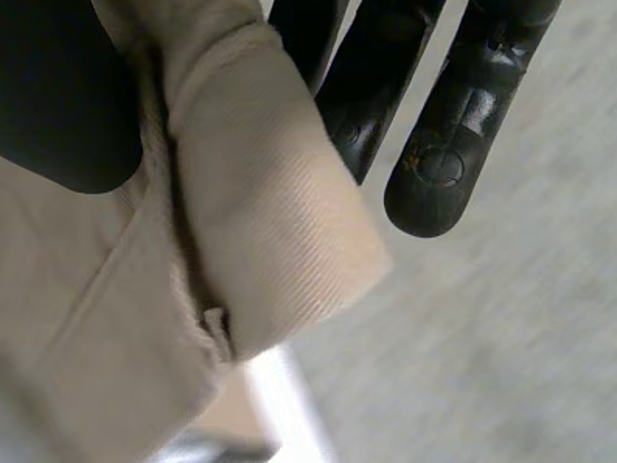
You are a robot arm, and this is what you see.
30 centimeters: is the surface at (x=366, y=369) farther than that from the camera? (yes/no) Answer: Yes
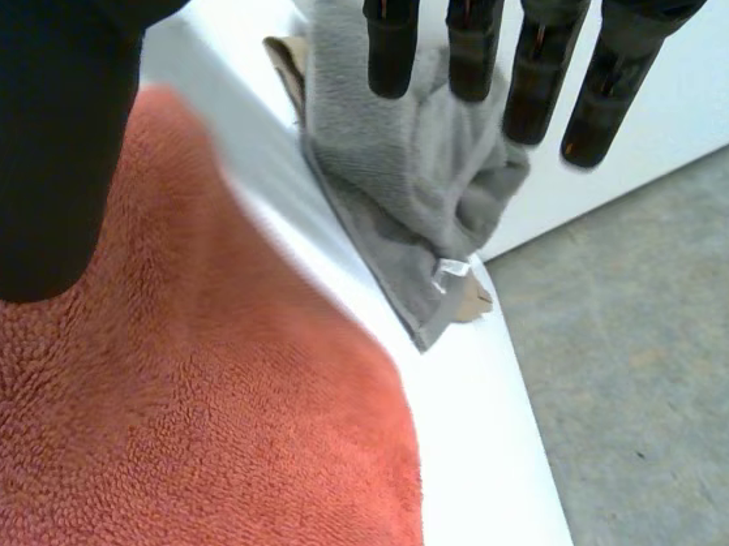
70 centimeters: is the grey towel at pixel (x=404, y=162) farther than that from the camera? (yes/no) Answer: No
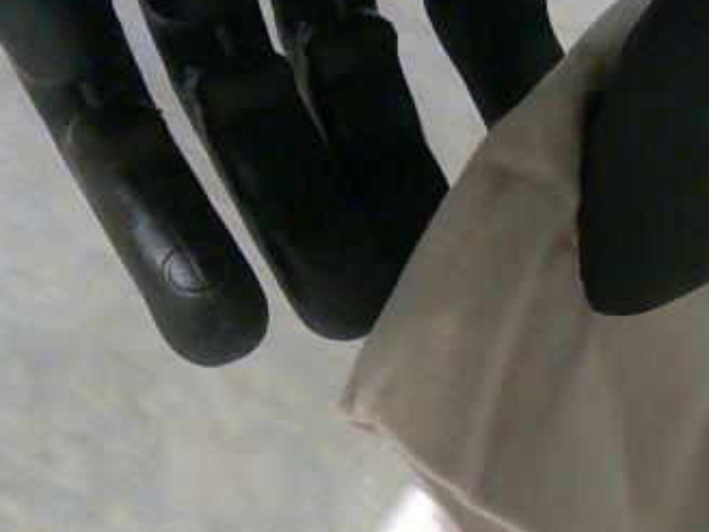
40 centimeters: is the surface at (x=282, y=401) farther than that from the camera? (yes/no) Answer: Yes
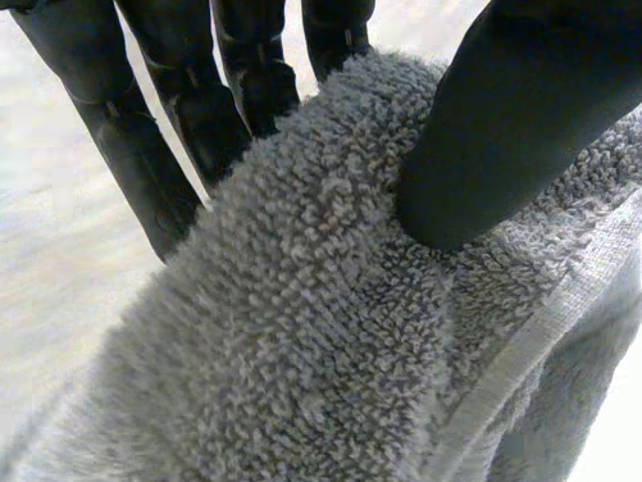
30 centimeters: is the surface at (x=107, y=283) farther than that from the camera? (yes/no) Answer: Yes
